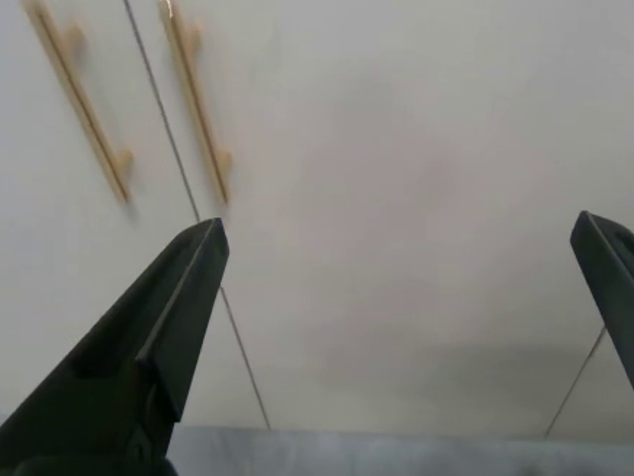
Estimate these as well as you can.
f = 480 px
The camera depth at point (290,304) is 18.6 inches.
Point (318,383) has a depth from the camera of 23.2 inches.
The picture puts point (404,398) at a depth of 23.6 inches.
By my estimate, point (489,77) is 11.2 inches from the camera.
